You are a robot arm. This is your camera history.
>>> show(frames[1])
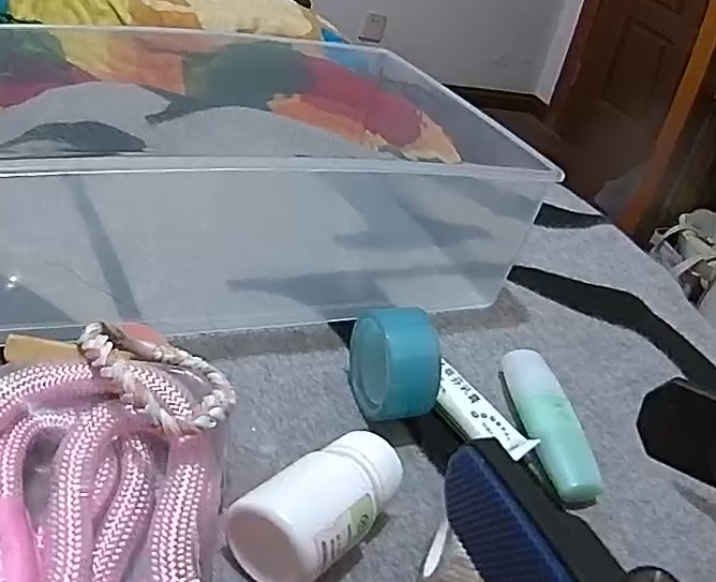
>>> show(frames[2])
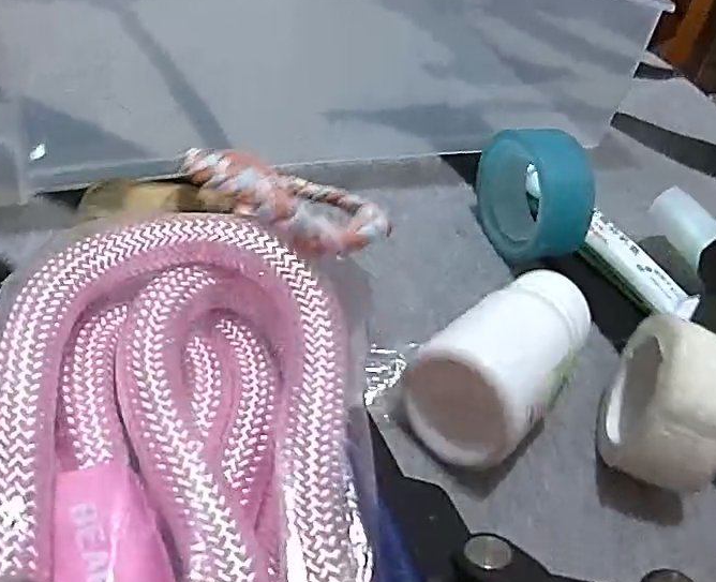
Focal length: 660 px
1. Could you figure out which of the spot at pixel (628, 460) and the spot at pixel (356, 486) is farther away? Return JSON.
{"value": "spot at pixel (628, 460)"}
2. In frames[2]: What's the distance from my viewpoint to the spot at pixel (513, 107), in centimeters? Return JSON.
{"value_cm": 22.6}
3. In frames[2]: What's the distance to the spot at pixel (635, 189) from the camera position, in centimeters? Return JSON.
{"value_cm": 25.7}
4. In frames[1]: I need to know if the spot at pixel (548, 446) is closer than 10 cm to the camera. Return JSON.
{"value": false}
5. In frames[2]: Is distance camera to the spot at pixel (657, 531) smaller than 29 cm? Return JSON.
{"value": true}
